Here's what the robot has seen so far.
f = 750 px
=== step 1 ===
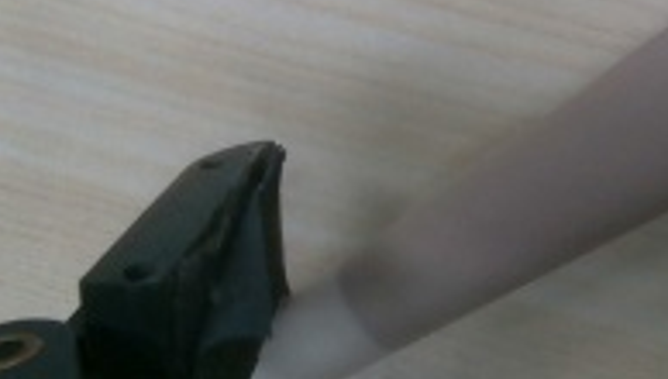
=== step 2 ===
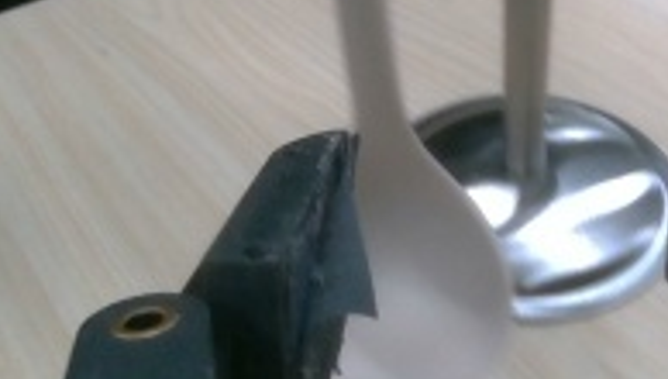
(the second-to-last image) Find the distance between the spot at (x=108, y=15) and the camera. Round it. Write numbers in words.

thirteen centimetres

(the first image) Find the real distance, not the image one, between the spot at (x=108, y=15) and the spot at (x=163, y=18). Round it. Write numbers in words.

one centimetre

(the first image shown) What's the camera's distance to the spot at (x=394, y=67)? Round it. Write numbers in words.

twelve centimetres

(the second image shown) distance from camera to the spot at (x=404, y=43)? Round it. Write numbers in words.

forty-four centimetres

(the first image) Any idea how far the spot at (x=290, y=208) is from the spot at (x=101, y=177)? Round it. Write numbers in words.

four centimetres

